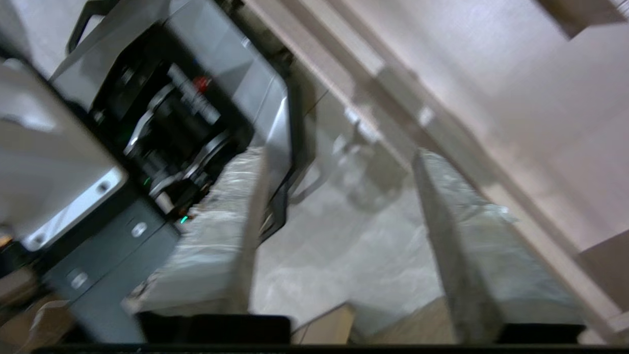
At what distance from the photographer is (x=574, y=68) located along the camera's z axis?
1.283 ft

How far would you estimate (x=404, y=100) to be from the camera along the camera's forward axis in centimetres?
46.9

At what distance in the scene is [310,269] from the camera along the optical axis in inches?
37.31

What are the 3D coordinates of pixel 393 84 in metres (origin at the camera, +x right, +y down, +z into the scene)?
(0.112, -0.131, 0.467)

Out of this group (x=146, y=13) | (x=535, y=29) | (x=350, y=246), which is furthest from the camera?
(x=350, y=246)

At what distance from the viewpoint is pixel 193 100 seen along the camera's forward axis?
612 millimetres

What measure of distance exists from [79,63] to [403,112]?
684 millimetres

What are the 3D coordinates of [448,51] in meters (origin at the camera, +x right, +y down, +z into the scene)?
(0.175, -0.164, 0.431)

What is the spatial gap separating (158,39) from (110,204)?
0.332m

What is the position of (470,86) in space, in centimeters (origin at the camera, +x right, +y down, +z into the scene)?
(20.6, -11.9, 43.5)

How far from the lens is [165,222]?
1.412ft

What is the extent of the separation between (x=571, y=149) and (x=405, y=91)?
0.728ft

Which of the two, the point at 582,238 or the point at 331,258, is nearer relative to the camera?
the point at 582,238

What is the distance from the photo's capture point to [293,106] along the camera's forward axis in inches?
21.84

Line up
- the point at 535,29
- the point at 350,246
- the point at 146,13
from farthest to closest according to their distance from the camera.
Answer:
the point at 350,246, the point at 146,13, the point at 535,29

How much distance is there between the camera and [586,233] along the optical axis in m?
0.441

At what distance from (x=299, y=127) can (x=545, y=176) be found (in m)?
0.379

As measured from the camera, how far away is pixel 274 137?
57.2 cm

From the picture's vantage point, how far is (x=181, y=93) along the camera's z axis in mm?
626

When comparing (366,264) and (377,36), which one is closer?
(377,36)

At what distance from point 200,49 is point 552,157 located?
56.2 cm

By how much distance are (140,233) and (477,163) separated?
46.6 centimetres
